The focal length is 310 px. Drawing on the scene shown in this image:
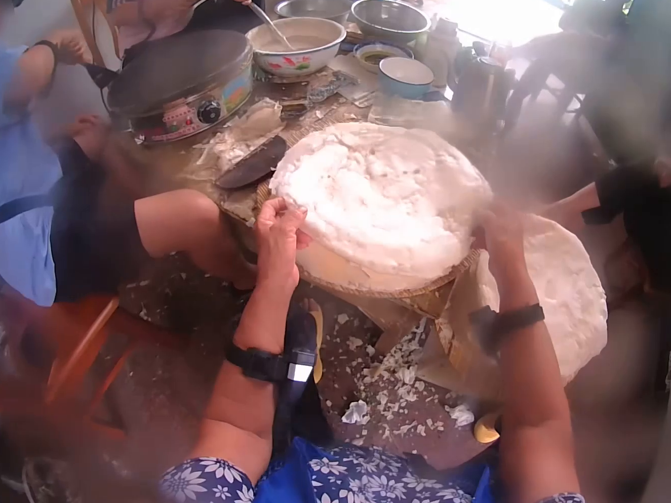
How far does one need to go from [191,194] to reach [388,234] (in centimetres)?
33.8

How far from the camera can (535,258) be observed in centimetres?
56.0

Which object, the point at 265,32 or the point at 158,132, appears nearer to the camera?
the point at 158,132

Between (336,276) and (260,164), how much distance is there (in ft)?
0.870

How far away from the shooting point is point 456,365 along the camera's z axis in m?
0.599

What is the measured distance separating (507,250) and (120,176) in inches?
36.16

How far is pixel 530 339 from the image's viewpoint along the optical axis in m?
0.313

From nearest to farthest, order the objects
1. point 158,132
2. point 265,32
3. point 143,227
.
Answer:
point 143,227
point 158,132
point 265,32

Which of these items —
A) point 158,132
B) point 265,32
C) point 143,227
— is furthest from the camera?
point 265,32

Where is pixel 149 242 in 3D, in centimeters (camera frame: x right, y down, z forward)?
(-32.0, -1.0, 46.2)

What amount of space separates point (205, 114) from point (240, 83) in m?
0.122

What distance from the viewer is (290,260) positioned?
37.5cm

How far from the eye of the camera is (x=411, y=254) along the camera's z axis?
0.419 metres

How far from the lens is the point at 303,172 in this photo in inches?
19.03

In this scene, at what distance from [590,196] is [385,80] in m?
0.762

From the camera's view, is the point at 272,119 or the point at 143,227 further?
the point at 272,119

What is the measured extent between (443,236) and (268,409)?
0.337m

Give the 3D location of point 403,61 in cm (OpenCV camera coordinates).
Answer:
(16.9, -49.7, 68.7)

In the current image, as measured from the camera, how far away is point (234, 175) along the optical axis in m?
0.552

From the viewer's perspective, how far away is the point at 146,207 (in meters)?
0.451

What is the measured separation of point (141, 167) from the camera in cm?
62.4

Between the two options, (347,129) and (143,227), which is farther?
(347,129)

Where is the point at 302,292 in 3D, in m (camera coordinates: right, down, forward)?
(-0.101, 0.123, 0.928)
